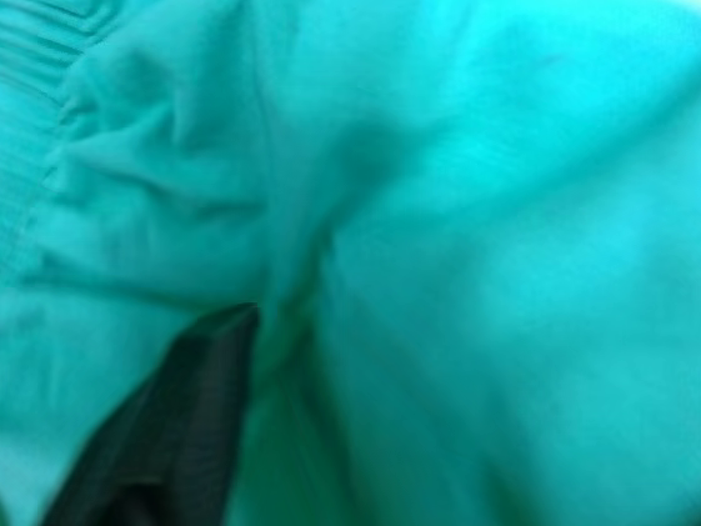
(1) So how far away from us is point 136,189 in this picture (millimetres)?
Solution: 99
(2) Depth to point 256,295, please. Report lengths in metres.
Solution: 0.096
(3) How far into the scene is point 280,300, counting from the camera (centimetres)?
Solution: 9.5
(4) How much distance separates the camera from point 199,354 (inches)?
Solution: 3.0
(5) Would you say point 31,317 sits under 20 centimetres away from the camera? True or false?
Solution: true
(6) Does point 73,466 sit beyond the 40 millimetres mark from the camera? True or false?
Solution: true
